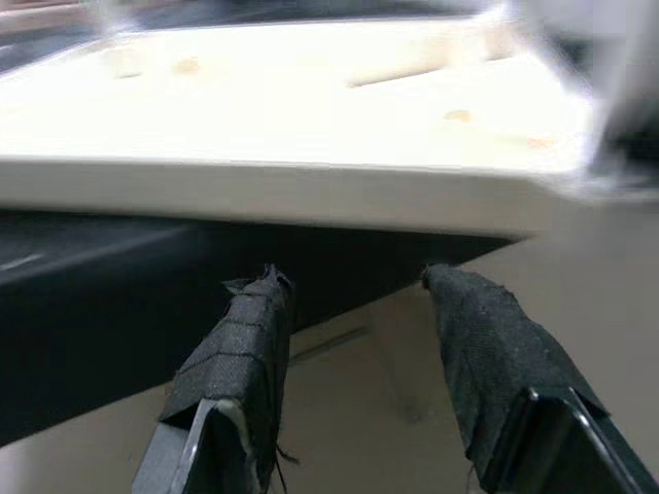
Work out how far the spot at column 221, row 426 is from the spot at column 508, row 480. [millimeters] Answer in JSON.
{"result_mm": 45}

Tell me the distance from the viewpoint to the spot at column 223, row 417. [millimeters] Answer in JSON.
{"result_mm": 62}

distance from camera to the spot at column 498, row 437 in millimeters? Answer in JSON.
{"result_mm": 62}

So how far away from us is the spot at column 508, row 480 in this picture in millimeters? Answer in JSON.
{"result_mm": 65}

What is the depth value of the spot at column 519, row 460 in millimeters? Answer in JSON.
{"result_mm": 63}

How far is the spot at column 211, row 422 from me, looking through this camera in millimeters? Answer in JSON.
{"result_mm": 61}

